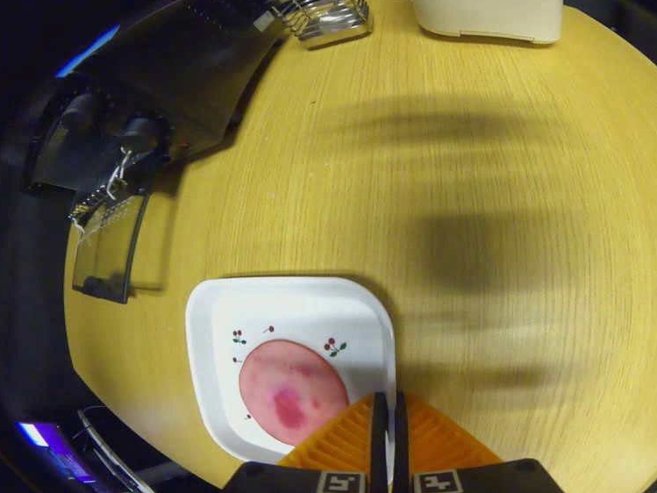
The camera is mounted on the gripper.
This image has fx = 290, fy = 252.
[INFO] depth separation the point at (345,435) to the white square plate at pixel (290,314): 8cm
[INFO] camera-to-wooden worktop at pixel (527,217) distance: 12cm
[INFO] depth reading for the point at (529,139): 12cm
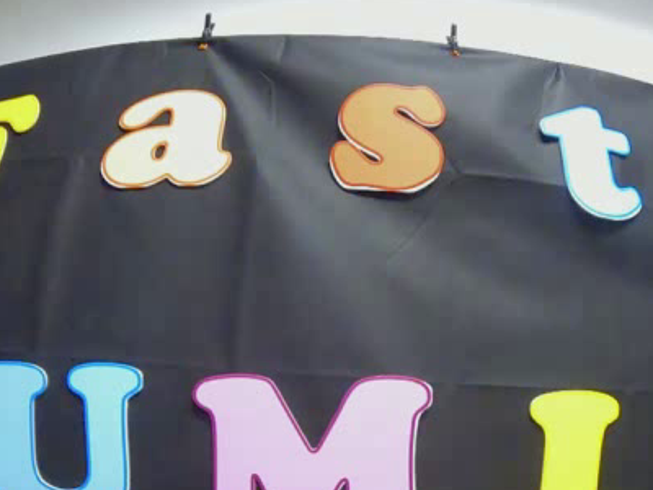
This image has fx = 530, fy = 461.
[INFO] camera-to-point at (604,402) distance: 74cm
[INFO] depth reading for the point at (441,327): 79cm
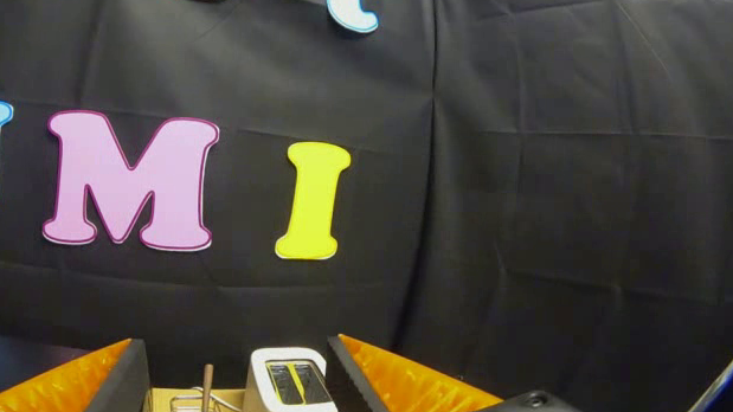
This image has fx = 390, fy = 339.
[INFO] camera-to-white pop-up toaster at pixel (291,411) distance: 42cm
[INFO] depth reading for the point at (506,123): 97cm
